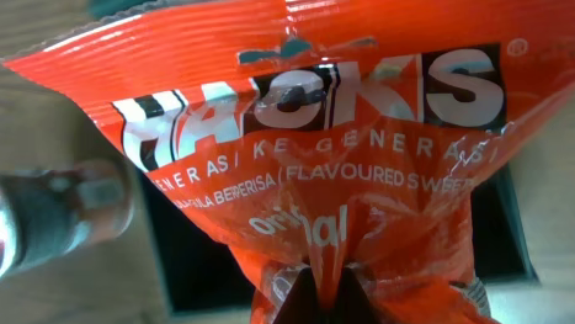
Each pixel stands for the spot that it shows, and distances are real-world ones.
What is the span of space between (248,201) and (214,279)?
18.9 cm

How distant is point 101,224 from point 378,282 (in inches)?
11.00

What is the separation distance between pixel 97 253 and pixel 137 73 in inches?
12.30

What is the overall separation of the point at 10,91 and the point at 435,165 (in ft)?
1.35

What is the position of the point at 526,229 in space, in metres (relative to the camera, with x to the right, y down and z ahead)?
(0.147, 0.042, 0.232)

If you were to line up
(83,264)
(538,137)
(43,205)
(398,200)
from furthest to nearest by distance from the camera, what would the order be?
(83,264) > (43,205) > (538,137) > (398,200)

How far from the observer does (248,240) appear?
0.09 m

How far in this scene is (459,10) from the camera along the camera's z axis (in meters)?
0.08

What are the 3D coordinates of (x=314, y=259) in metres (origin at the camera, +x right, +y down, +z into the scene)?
(0.005, 0.019, 0.077)

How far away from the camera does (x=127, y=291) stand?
355 millimetres

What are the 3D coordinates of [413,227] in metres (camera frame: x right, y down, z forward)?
(0.027, 0.014, 0.085)

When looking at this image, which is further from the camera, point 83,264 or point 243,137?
point 83,264

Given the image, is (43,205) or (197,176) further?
(43,205)

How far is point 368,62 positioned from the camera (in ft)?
0.30

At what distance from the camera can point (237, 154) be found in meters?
0.09

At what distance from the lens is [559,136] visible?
219 mm

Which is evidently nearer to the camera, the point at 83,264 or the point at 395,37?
the point at 395,37

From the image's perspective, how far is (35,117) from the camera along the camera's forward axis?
371 mm

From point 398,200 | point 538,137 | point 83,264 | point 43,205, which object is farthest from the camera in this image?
point 83,264

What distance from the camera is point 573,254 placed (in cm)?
22.3

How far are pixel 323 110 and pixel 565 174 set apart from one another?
20.5cm

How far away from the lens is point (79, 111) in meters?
0.35

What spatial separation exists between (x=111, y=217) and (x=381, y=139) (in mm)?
289
